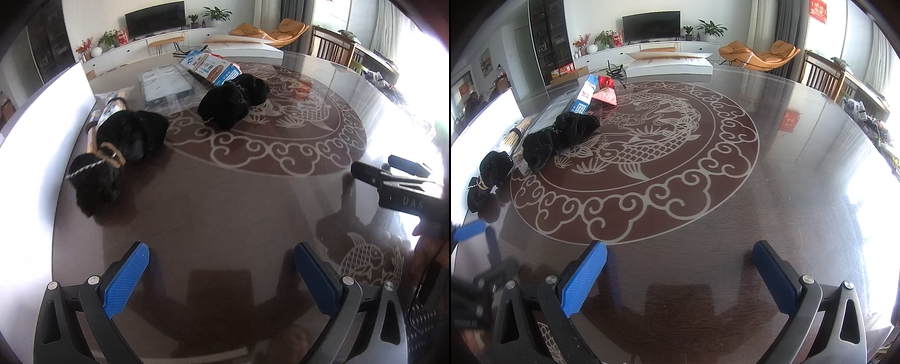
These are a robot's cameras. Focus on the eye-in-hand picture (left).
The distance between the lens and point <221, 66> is 0.206 m.
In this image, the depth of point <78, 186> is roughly 0.105 m.
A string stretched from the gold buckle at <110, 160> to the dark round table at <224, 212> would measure 0.104 m.
